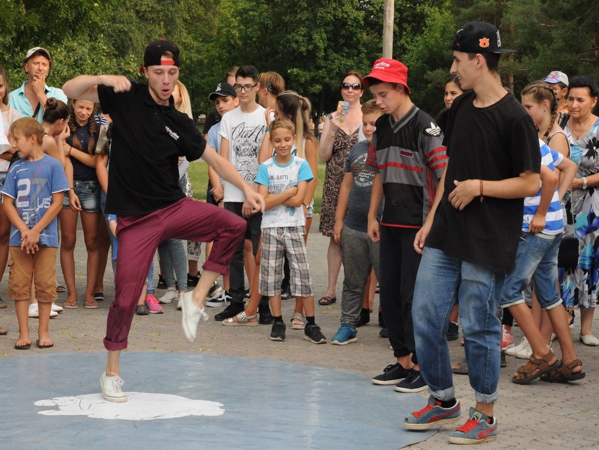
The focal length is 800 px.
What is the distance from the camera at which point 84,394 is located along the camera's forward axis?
539cm

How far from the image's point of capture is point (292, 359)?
6.63 m

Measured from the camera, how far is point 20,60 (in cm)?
1834

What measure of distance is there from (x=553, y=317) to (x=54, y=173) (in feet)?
14.0

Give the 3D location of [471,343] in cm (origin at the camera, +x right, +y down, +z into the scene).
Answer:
(98, 67, 457)

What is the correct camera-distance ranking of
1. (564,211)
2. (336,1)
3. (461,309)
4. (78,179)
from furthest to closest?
(336,1), (78,179), (564,211), (461,309)

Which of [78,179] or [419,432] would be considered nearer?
[419,432]

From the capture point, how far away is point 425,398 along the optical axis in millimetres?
5555

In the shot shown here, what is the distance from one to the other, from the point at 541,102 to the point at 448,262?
229 cm

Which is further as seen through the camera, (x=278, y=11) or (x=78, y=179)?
(x=278, y=11)

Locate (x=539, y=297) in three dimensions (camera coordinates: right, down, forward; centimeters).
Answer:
(187, 56, 625)

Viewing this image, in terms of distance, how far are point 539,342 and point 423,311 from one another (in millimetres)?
1750

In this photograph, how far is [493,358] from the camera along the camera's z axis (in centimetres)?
457

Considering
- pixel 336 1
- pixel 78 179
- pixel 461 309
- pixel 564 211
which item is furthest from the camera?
pixel 336 1

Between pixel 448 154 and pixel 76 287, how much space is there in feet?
20.0

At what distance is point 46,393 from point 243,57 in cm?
6298

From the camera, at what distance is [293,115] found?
815cm

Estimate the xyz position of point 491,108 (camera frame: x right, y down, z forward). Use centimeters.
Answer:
(106, -64, 443)

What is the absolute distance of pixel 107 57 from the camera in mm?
35875

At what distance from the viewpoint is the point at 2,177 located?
802 centimetres

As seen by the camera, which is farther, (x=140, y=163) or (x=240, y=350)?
(x=240, y=350)

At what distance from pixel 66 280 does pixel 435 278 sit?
16.7ft

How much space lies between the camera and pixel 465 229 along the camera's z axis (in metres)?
4.48
